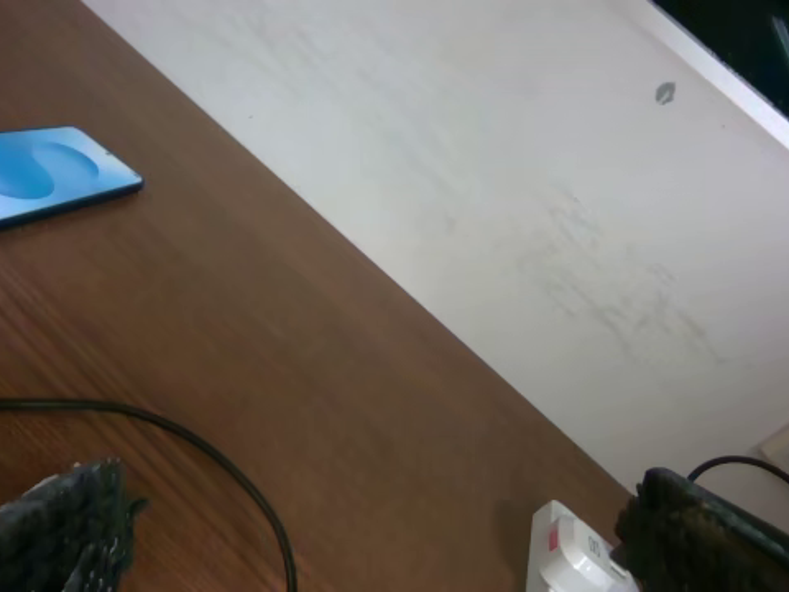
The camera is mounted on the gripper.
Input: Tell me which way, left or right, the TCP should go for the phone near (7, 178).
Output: Confirmed: left.
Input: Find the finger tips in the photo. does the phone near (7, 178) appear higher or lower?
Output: In the photo, the phone near (7, 178) appears higher than the finger tips.
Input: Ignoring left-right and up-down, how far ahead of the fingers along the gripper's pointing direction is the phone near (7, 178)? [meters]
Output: Roughly 0.268 m ahead of the tips.
